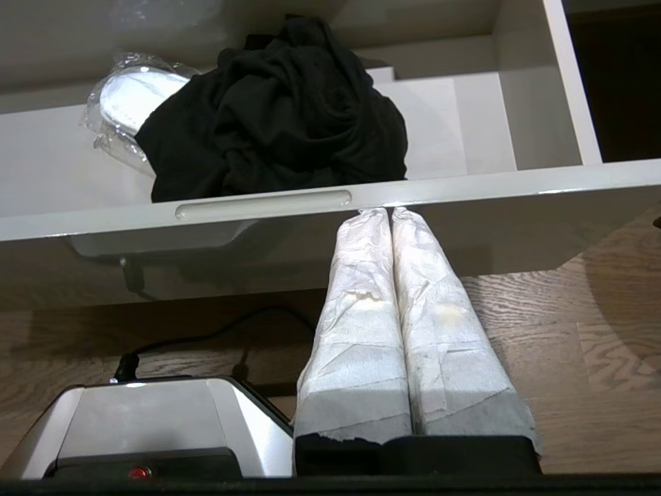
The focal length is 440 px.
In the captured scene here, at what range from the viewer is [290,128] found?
402 mm

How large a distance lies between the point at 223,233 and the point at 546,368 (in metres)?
0.712

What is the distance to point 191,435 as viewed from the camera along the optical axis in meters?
0.610

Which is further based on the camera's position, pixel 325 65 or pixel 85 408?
pixel 85 408

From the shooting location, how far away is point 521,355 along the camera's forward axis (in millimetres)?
815

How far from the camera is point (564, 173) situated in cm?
29.6

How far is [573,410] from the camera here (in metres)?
0.778

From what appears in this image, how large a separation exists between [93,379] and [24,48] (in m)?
0.630

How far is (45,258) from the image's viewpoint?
375mm

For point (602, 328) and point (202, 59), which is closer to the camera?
point (202, 59)

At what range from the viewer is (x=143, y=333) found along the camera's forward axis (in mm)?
934

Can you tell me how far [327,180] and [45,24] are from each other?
0.409 metres

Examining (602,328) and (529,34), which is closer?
(529,34)

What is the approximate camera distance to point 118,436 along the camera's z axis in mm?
623

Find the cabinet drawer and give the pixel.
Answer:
[294, 203]

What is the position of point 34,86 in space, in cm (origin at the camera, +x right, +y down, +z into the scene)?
(-41.3, -22.6, 64.0)

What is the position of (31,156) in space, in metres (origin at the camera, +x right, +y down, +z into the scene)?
(-0.399, -0.122, 0.611)

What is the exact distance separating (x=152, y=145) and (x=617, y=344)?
0.847 metres
